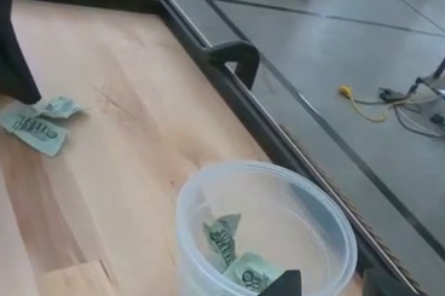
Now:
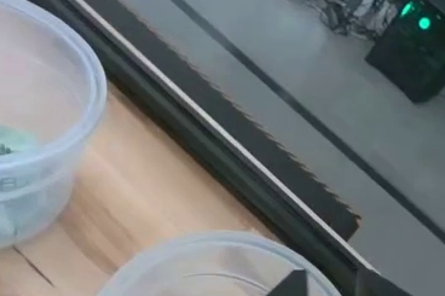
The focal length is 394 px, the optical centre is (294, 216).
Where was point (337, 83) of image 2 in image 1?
out of view
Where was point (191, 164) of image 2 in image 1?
out of view
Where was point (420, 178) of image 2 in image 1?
out of view
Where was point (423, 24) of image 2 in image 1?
out of view
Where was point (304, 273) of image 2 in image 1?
on the gripper
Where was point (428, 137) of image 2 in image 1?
out of view
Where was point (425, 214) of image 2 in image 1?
out of view
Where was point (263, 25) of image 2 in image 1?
[402, 157]
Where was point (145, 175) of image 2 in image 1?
out of view
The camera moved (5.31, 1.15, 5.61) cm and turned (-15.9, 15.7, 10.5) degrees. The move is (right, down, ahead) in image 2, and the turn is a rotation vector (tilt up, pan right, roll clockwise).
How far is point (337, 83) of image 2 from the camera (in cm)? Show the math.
Match in image 1: out of view, so can't triangulate
Depth ~ 217.6 cm
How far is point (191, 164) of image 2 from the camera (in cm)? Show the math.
Match in image 1: out of view, so can't triangulate
Depth ~ 28.2 cm
